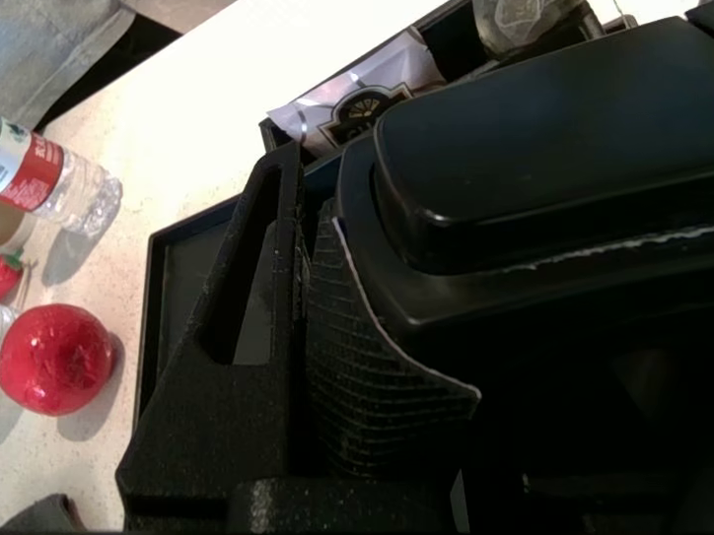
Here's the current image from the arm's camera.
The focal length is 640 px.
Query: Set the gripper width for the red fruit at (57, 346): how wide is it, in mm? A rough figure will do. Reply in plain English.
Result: It's about 77 mm across.
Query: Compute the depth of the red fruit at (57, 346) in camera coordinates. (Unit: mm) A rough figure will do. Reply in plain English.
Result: Estimated at 441 mm.
